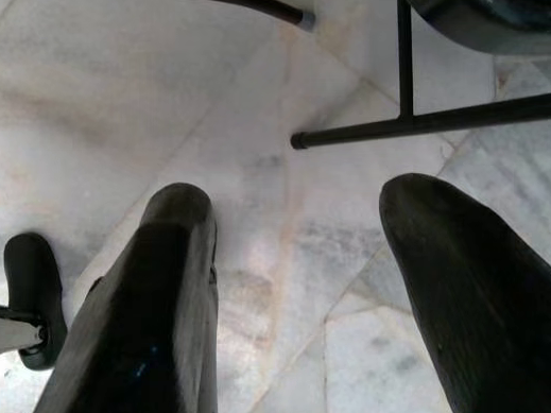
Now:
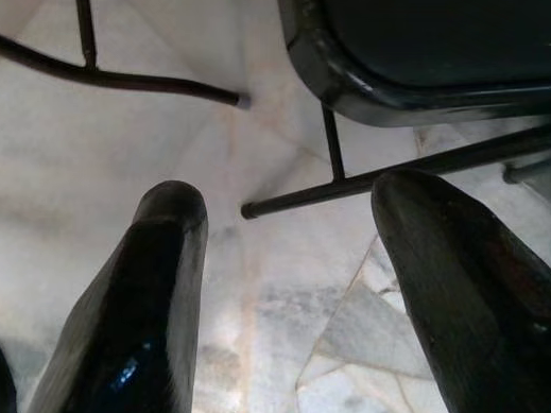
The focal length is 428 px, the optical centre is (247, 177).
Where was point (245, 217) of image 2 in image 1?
[295, 146]
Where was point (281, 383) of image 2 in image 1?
[311, 315]
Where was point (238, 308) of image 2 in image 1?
[276, 238]
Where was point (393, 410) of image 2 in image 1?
[419, 355]
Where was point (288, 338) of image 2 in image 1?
[324, 273]
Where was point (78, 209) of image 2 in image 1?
[124, 121]
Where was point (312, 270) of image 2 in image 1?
[358, 209]
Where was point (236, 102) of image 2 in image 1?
[298, 21]
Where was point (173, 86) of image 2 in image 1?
out of view
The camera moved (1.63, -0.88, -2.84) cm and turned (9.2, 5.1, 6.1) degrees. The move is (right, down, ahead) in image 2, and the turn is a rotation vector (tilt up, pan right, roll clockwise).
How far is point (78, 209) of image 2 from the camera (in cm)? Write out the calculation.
In image 1: (124, 121)
Lens distortion: small
With the camera's turn undone = (124, 121) rotated by (-9.2, -5.1, -6.1) degrees = (81, 205)
Disparity in y = 205 - 209 = -4 px, too small to triangulate
Depth by eye: about 62.7 cm
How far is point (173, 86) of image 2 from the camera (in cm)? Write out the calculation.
In image 1: out of view, so can't triangulate
Depth by eye: about 57.5 cm
